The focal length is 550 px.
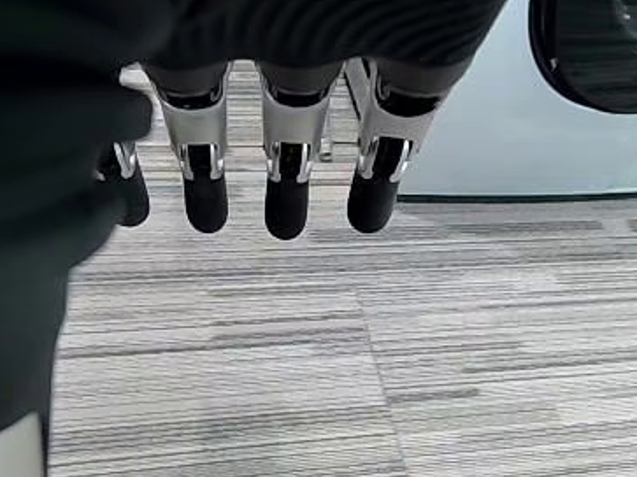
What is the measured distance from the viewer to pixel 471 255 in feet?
2.977

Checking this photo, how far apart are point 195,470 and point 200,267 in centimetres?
29.8

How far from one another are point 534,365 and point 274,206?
672 millimetres

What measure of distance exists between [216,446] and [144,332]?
0.182 meters

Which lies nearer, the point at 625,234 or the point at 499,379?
the point at 499,379

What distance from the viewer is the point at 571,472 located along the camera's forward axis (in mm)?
684

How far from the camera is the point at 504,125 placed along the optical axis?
2.854 ft

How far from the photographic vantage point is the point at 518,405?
73.5 cm

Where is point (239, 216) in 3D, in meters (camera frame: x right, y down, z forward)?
(-0.123, -0.034, 0.858)

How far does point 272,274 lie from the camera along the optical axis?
795mm

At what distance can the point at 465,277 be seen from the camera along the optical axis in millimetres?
871

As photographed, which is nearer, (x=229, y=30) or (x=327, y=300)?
(x=229, y=30)

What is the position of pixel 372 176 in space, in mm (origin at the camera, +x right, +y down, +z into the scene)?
(16, -19, 181)

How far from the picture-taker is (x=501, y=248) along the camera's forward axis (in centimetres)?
93.1

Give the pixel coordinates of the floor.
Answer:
(506, 469)

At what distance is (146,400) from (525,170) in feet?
2.245

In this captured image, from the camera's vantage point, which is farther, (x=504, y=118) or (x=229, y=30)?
(x=504, y=118)

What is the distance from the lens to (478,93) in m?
0.819
